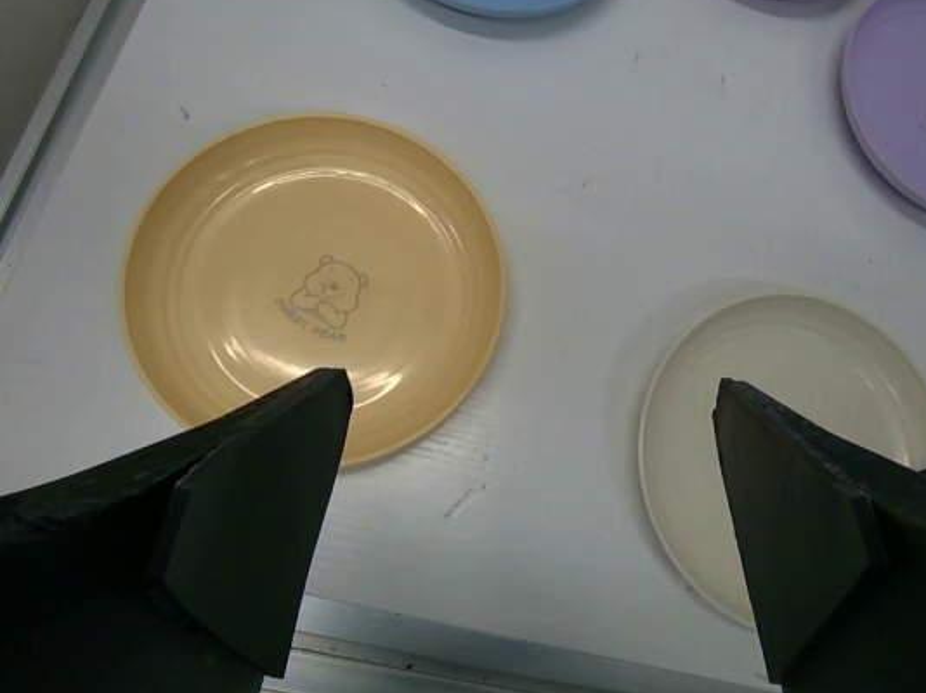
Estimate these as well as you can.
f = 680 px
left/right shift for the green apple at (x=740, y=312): green apple not found
